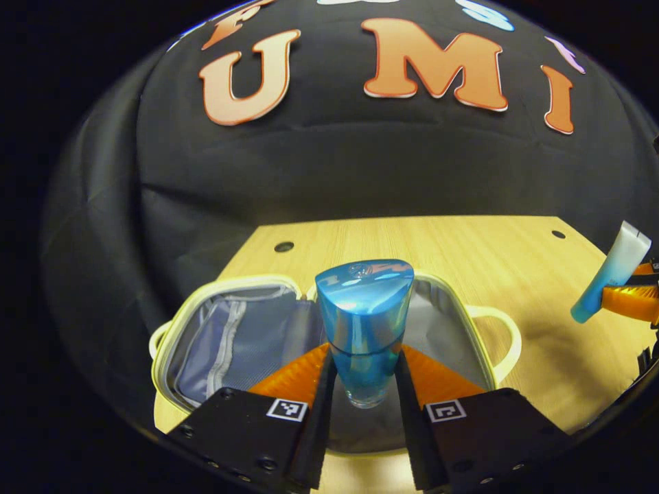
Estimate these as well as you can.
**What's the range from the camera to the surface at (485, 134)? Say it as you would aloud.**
Fifteen inches

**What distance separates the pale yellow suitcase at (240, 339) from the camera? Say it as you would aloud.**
Twelve inches

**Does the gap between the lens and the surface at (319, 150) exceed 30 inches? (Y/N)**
N

